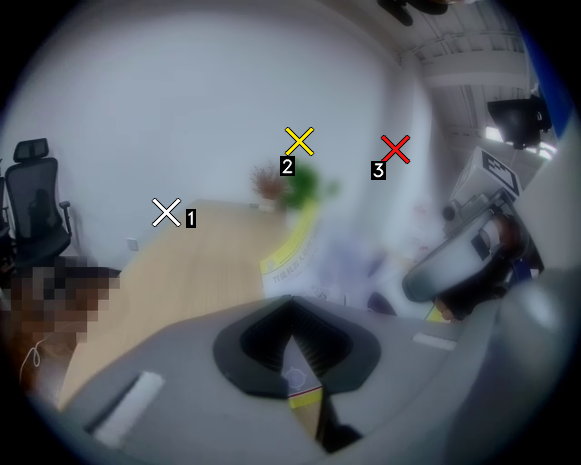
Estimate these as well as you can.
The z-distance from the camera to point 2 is 84.4 cm.
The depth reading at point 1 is 70.8 cm.
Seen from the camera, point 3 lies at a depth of 102.3 cm.
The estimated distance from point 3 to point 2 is 100.2 cm.
